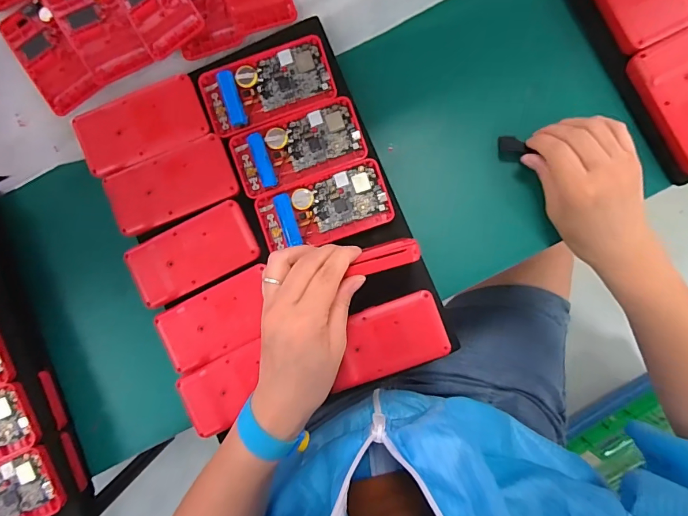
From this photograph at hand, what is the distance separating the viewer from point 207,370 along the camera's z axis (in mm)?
374

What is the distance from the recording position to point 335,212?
1.247ft

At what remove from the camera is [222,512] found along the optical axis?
0.328 metres

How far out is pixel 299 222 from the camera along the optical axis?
14.90 inches

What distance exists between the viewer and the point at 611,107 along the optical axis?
370 mm

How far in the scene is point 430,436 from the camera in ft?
0.946

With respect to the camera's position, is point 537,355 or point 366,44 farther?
point 537,355

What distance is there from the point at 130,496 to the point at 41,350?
0.741m

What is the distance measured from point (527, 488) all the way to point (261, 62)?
0.419 m

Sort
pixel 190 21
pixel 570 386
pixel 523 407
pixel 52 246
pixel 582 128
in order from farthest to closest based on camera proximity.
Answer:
pixel 570 386 > pixel 523 407 > pixel 52 246 > pixel 190 21 > pixel 582 128

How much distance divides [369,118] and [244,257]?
0.591ft

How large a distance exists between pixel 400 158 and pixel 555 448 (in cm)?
32.5

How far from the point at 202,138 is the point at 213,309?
0.159 meters

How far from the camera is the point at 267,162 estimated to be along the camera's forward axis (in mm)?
379

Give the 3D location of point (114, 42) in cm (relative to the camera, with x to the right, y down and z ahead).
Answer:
(-22.5, -21.2, 39.3)

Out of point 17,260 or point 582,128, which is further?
point 17,260

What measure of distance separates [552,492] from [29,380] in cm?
45.6

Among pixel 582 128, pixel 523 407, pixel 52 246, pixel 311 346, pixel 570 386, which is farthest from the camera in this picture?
pixel 570 386

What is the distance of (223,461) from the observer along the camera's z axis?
0.336 metres

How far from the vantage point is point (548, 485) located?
0.294 meters

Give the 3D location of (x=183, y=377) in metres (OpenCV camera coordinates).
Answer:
(-0.149, 0.111, 0.376)

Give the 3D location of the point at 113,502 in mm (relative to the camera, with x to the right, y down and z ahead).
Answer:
(-522, 554, 924)

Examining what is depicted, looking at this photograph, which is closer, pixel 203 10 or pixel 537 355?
pixel 203 10
